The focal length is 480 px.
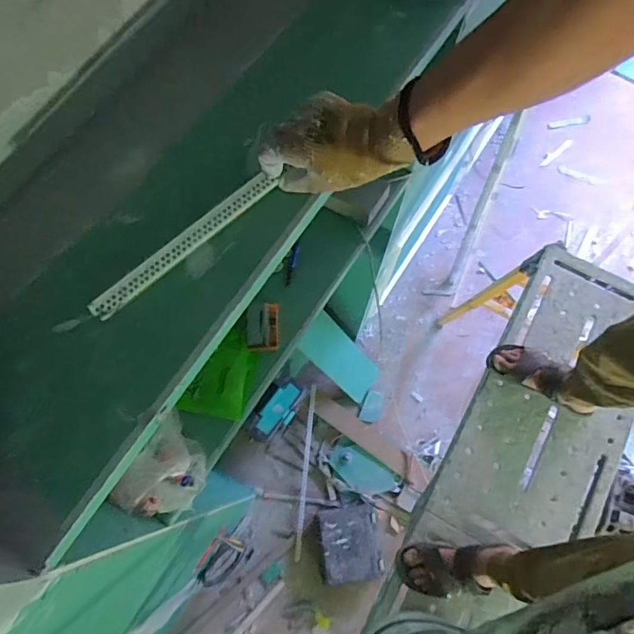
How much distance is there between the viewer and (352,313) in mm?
2468

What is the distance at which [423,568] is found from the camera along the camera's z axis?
1.065 meters

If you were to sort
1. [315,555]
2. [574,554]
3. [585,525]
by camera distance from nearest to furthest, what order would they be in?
[574,554] → [585,525] → [315,555]

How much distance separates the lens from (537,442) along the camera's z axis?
3.826 ft

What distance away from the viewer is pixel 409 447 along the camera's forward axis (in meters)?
2.356

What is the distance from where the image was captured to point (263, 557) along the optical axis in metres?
2.264

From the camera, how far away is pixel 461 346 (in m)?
2.546

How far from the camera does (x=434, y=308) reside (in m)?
2.607

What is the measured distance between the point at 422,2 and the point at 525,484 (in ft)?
3.366

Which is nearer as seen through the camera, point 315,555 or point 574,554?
point 574,554

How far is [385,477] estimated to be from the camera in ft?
7.569

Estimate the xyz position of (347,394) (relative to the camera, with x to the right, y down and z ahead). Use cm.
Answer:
(15.5, 39.3, 241.5)

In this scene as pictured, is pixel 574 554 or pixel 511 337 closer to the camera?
pixel 574 554

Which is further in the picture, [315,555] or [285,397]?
[315,555]

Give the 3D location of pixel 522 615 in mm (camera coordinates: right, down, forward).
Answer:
(177, 257, 410)

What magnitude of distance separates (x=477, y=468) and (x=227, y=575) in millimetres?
1535

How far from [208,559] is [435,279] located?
1.771 m

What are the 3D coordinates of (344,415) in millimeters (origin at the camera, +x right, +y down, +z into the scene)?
(140, 495, 2409)

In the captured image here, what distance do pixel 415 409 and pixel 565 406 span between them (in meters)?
1.263

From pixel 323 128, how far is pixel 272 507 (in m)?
2.161

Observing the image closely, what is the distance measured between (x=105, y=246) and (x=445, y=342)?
221.3 cm

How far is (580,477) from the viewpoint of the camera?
3.769 feet

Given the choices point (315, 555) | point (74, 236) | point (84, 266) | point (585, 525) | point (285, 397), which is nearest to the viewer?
point (84, 266)
